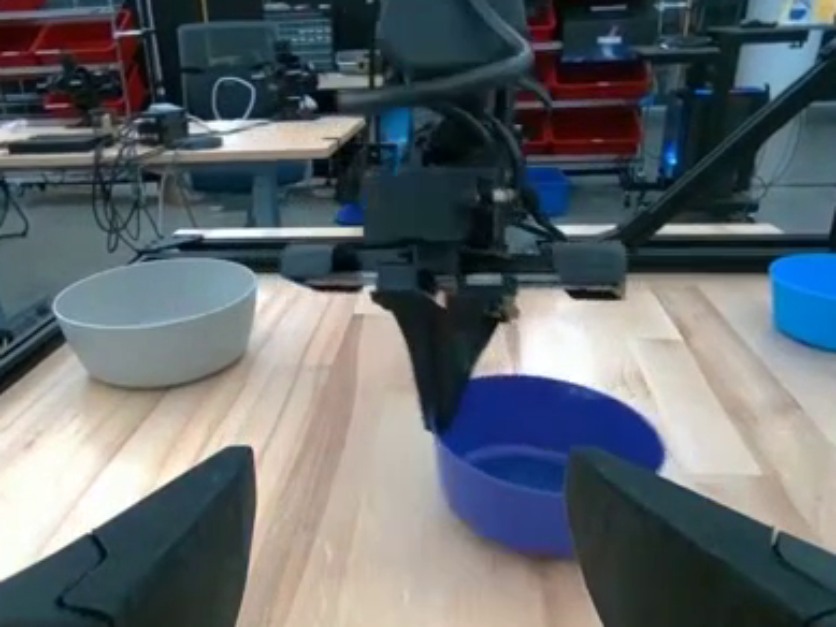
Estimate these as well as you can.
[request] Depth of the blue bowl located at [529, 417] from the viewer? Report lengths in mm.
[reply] 413 millimeters
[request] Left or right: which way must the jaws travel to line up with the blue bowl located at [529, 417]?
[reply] Right
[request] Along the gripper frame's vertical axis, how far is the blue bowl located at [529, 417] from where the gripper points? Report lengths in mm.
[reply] 116 millimeters down
